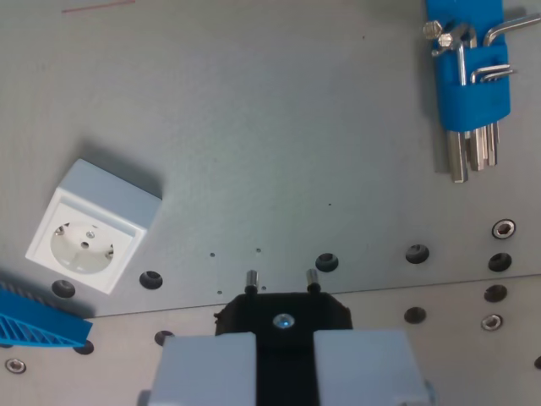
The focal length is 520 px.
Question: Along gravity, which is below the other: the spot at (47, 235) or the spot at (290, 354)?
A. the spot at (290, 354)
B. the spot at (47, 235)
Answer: B. the spot at (47, 235)

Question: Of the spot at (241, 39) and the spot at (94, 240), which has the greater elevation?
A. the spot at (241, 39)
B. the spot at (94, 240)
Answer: B. the spot at (94, 240)

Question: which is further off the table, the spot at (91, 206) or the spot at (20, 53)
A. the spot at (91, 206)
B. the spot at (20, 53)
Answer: A. the spot at (91, 206)

